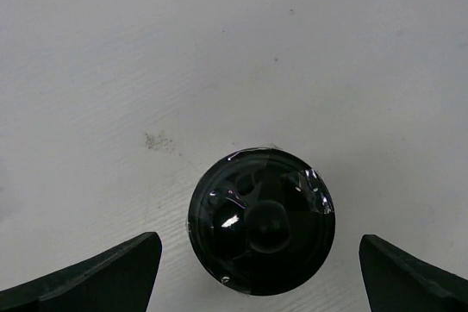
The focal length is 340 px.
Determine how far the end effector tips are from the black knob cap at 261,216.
About 28 millimetres straight-line.
